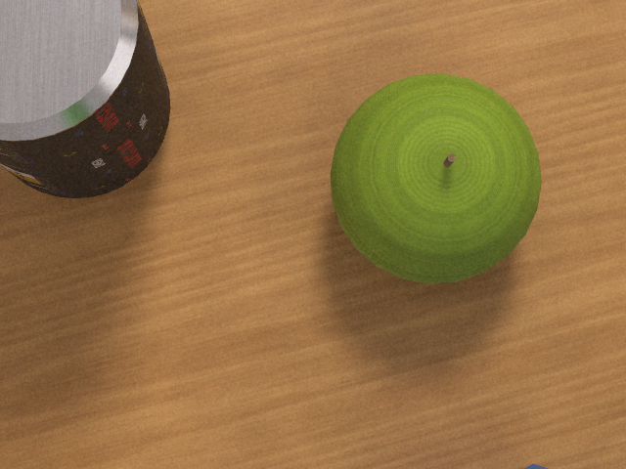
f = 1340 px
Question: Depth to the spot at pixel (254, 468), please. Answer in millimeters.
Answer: 468 millimeters

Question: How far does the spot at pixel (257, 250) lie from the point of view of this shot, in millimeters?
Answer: 477 millimeters

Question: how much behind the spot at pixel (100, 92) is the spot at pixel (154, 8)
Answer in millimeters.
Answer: 126 millimeters

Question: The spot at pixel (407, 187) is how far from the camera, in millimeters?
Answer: 417 millimeters

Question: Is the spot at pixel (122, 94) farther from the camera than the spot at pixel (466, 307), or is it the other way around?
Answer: the spot at pixel (466, 307)

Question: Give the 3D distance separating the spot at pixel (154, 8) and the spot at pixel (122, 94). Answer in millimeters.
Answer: 121 millimeters

